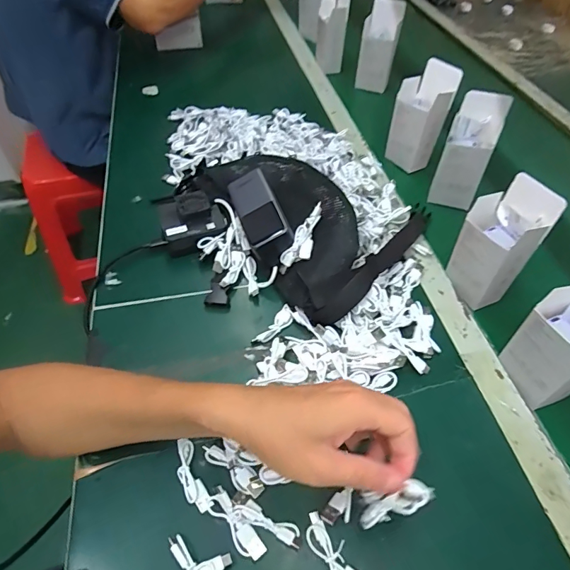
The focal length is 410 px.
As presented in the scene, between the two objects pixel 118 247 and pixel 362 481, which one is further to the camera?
pixel 118 247

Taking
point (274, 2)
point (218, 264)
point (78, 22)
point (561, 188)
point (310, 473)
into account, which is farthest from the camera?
point (274, 2)

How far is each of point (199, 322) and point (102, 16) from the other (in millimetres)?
666

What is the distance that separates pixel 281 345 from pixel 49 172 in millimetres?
921

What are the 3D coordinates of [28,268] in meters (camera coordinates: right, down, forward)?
(-0.889, -0.058, 1.427)

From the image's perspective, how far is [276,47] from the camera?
1087mm

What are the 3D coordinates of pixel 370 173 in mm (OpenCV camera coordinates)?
(136, -178, 659)

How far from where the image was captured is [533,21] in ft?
3.652

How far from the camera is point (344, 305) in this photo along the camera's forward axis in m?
0.453

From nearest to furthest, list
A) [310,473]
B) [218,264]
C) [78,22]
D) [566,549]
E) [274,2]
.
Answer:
[310,473]
[566,549]
[218,264]
[78,22]
[274,2]

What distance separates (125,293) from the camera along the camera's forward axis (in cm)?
50.3

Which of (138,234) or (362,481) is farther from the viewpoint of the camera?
(138,234)

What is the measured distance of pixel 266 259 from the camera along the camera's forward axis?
516 millimetres

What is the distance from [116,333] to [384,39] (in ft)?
2.341

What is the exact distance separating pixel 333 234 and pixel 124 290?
0.264 meters

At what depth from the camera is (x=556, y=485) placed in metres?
0.372

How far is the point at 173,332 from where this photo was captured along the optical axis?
47.0 centimetres

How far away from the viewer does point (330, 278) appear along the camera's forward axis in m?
0.460

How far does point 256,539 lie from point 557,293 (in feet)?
1.119

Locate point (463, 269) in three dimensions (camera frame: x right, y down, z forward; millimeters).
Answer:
(220, -19, 507)

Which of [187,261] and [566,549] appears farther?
[187,261]

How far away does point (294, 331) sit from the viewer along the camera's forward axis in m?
0.471

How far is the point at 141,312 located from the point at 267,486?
245 mm
